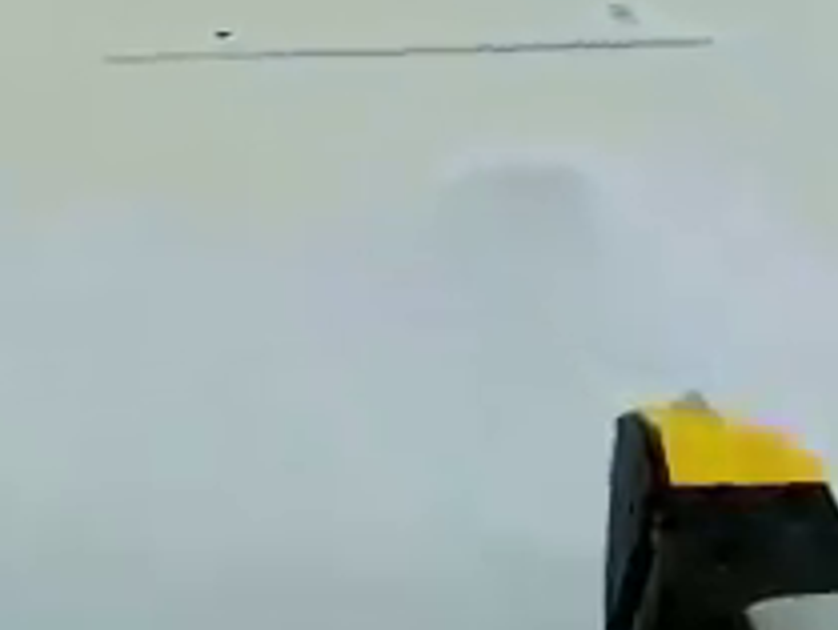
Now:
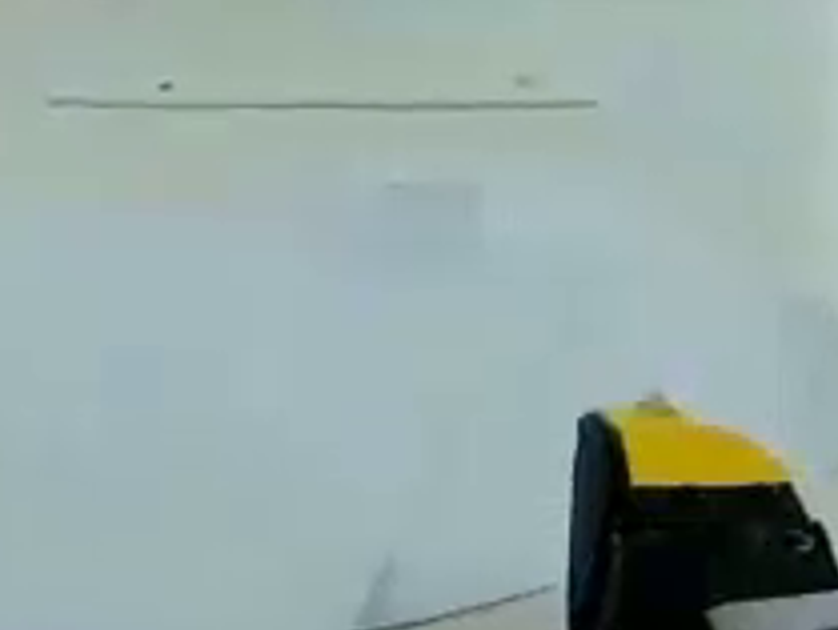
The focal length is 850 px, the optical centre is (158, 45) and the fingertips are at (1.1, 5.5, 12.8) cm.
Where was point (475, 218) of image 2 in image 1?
[556, 202]
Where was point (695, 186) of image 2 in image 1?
[799, 160]
